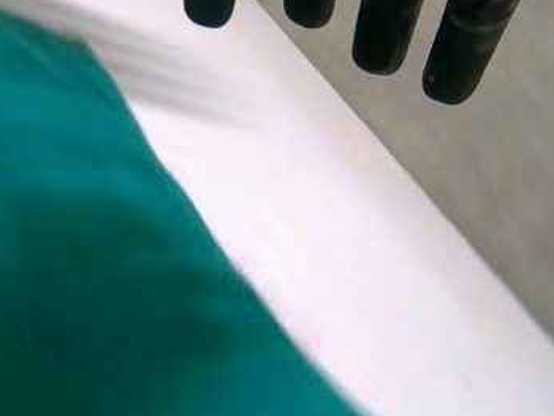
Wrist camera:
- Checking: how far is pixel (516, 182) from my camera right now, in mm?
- 656 mm
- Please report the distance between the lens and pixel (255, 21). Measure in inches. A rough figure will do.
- 31 in
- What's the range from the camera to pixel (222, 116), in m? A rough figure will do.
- 0.51 m
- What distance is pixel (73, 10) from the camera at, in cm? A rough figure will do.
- 49 cm
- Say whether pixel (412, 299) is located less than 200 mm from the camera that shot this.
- no
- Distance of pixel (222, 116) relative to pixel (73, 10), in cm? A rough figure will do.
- 15 cm
